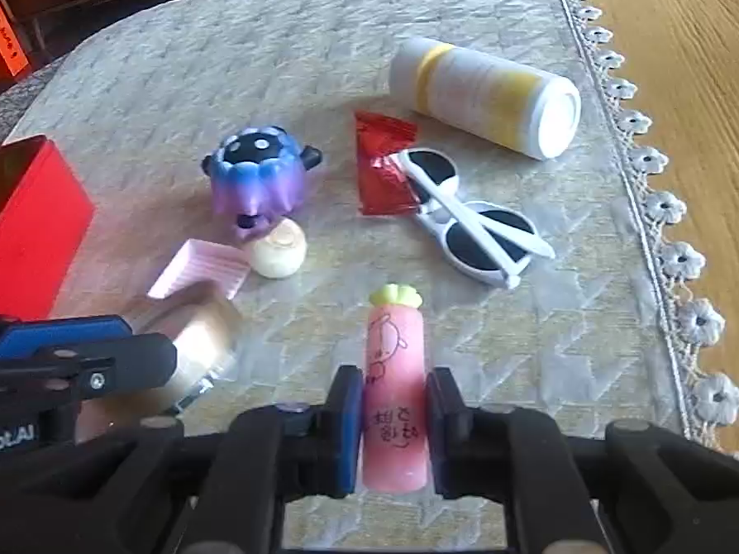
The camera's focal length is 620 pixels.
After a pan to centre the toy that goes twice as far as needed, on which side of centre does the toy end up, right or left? right
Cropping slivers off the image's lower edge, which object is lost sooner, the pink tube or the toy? the pink tube
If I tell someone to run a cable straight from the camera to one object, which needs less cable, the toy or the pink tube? the pink tube
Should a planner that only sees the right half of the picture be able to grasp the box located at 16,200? no
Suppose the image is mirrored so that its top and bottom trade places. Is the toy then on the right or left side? left
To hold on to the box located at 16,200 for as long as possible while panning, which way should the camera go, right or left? left
